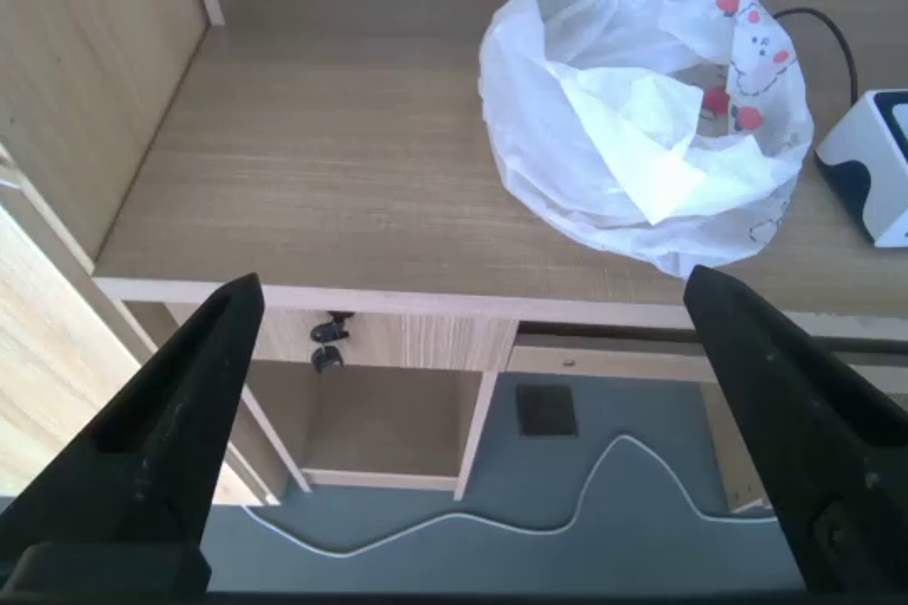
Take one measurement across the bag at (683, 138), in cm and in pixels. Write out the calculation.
Physical size ≈ 25.1 cm
Edges: (490, 138), (811, 138)
Size in pixels = 811 - 490 = 321 px
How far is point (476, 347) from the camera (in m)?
0.474
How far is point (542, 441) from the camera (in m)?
1.055
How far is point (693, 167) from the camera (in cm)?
34.6
